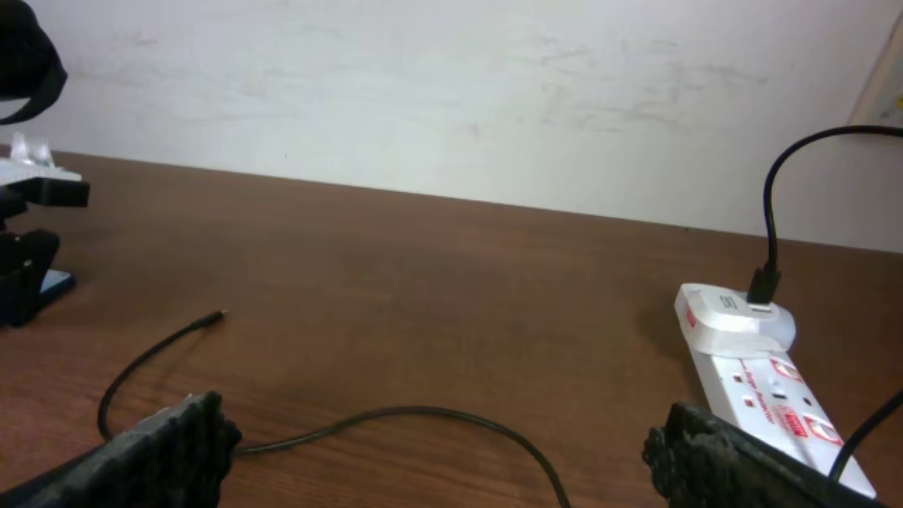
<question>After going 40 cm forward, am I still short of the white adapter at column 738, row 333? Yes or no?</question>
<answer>no</answer>
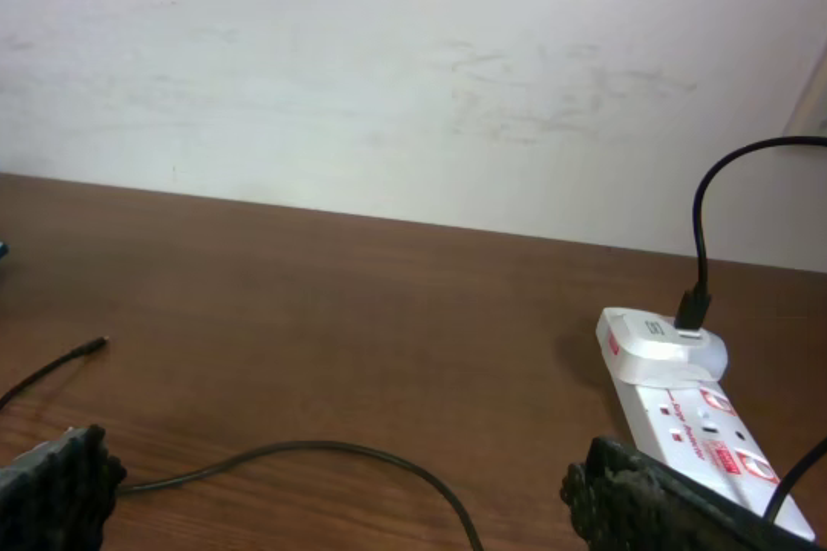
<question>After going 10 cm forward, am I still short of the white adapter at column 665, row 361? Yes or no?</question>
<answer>yes</answer>
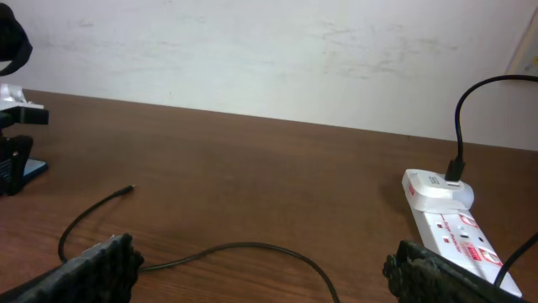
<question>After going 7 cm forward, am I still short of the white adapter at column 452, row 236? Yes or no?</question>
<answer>yes</answer>
